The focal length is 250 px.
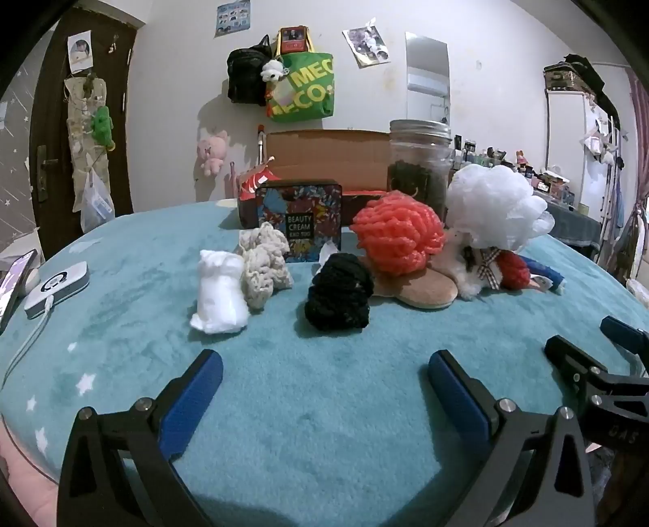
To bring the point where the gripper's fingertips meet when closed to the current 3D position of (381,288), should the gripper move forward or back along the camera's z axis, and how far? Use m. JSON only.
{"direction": "forward", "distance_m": 0.030}

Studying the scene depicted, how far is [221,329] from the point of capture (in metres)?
0.118

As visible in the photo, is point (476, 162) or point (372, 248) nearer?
point (372, 248)

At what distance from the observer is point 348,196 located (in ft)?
0.889

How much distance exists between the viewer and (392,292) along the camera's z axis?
15.7cm

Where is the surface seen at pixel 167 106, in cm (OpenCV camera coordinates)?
(-92.9, -102.9, 96.8)

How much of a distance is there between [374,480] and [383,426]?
0.023 meters

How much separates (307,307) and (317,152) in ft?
1.468

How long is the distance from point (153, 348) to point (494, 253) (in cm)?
24.2

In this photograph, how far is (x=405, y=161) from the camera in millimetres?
182

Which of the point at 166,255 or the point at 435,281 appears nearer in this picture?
the point at 435,281

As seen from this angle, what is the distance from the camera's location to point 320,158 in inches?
18.89

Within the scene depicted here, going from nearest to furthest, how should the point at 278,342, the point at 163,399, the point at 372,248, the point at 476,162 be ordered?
the point at 163,399 < the point at 278,342 < the point at 372,248 < the point at 476,162

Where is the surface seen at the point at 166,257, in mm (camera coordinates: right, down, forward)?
(-164, -25, 219)

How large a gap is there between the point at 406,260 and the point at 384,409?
0.087m

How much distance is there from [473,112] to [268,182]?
1671mm

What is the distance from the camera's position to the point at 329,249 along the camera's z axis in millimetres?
195

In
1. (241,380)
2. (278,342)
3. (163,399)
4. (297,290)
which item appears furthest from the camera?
(297,290)

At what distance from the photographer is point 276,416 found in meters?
0.086

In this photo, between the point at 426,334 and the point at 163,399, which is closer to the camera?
the point at 163,399

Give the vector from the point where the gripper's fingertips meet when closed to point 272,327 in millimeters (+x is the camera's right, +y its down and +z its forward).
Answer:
(-29, -9, 4)

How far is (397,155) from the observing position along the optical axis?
0.186m

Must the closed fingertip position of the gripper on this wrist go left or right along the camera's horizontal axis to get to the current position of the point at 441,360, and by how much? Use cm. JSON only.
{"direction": "right", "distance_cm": 4.9}

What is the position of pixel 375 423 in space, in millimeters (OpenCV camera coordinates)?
(19, 55, 84)

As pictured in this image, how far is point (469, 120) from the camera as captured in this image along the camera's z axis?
3.700ft

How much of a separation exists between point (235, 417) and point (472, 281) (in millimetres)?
169

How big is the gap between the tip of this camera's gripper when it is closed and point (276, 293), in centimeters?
5.4
